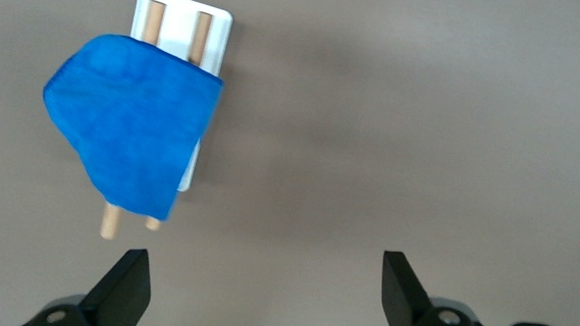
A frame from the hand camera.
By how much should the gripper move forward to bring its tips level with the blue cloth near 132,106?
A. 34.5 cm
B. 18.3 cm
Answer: B.
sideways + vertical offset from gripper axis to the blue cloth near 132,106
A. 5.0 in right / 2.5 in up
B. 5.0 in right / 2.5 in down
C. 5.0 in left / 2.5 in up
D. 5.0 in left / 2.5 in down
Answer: C.
